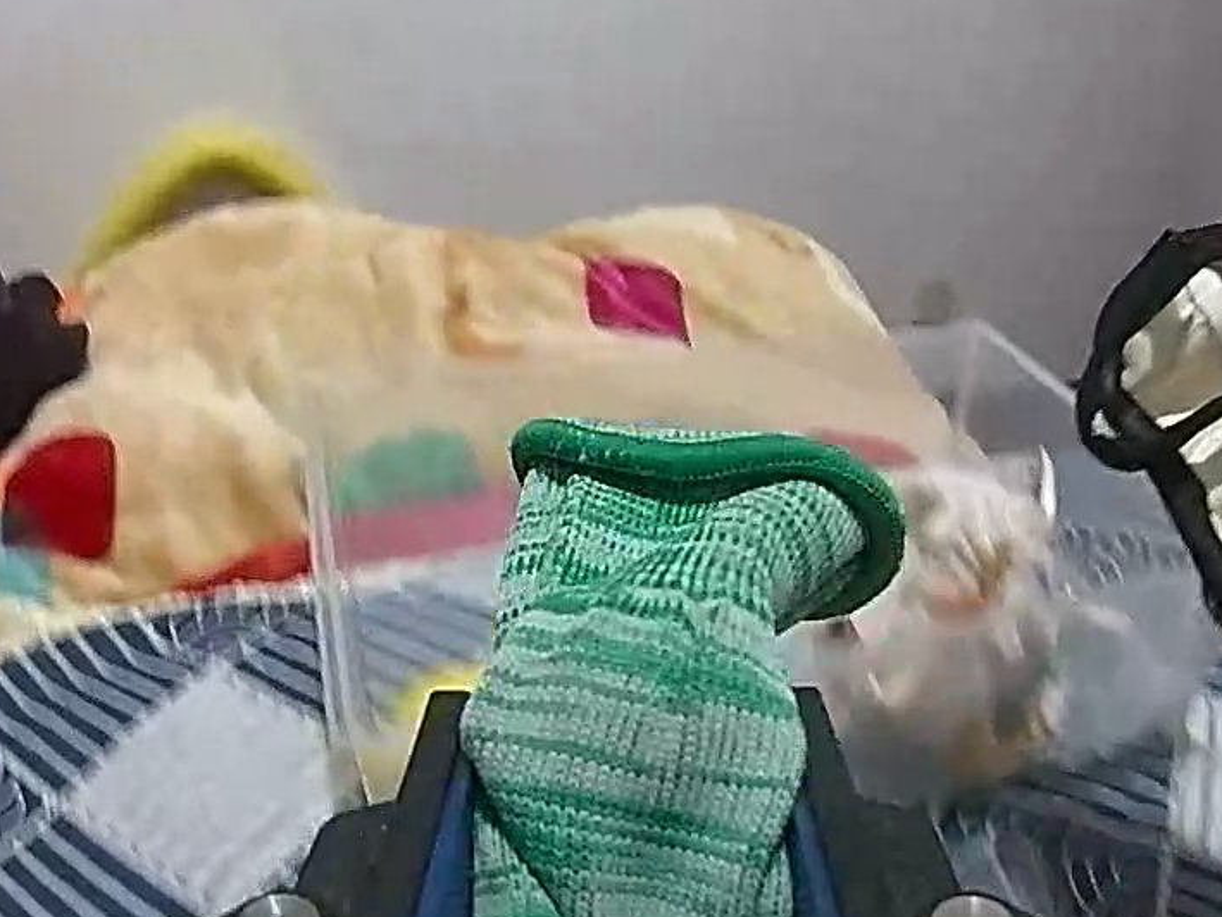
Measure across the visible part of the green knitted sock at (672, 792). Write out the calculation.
True span ≈ 3.3 cm
Edge pixels: (466, 755), (788, 814)
Span in the image = √((788 − 466)² + (814 − 755)²) = 327 px
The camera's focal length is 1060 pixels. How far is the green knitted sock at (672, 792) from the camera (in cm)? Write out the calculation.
Depth = focal length × true span ÷ span in the image = 1060 × 3.3 ÷ 327 = 10.7 cm
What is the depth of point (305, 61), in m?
1.411
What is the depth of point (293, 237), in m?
0.804
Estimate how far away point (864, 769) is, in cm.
26.5
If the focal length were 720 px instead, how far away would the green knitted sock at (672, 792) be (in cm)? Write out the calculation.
Depth = focal length × true span ÷ span in the image = 720 × 3.3 ÷ 327 = 7.3 cm
